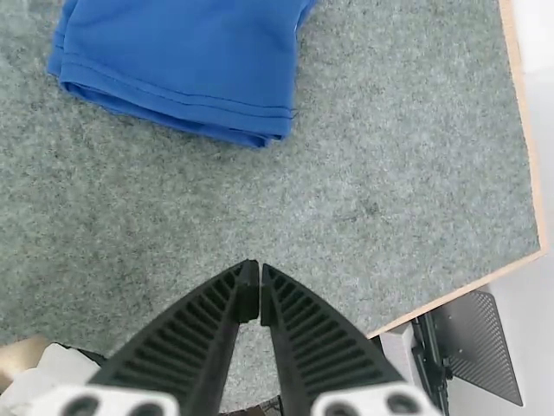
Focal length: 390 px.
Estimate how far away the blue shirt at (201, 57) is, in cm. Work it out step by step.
Actual size ~ 14.2 cm
Edges: (56, 29), (294, 75)
Apparent size = sqrt((294 - 56)**2 + (75 - 29)**2) = 242 px
Depth = focal length * actual size / apparent size = 390 * 14.2 / 242 = 22.9 cm
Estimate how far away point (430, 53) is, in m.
0.343
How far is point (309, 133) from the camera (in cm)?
30.4
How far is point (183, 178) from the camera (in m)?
0.269
